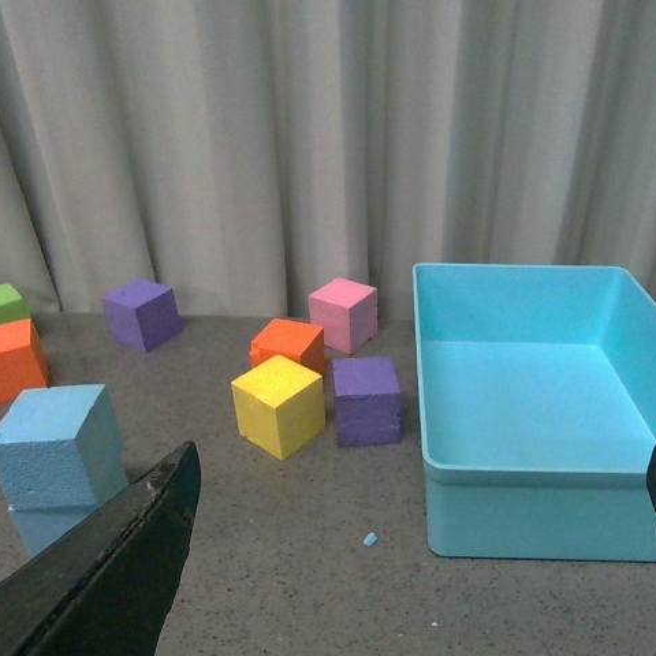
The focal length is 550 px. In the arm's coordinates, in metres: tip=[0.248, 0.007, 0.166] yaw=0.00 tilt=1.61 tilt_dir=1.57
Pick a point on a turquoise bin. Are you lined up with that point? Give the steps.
Turquoise bin: pixel (586, 526)
Where the gripper would land if lowered vertically: below the image
Error right in the image ≈ 0.135 m
Error up in the image ≈ 0.188 m
Image right, in the arm's axes = (cos(yaw), sin(yaw)) = (cos(0.00), sin(0.00)) = (1.000, 0.000)
Image up, in the arm's axes = (-sin(yaw), cos(yaw)) = (0.000, 1.000)
Move = error right × image right + error up × image up = 0.135 × (1.000, 0.000) + 0.188 × (0.000, 1.000) = (0.135, 0.188) m
New position = tip + move = (0.248, 0.007) + (0.135, 0.188) = (0.383, 0.195) m
Distance to move = √(0.135² + 0.188²) = 0.231 m
Lined up (within 0.02 m)? 0.231 ≥ 0.02, so no
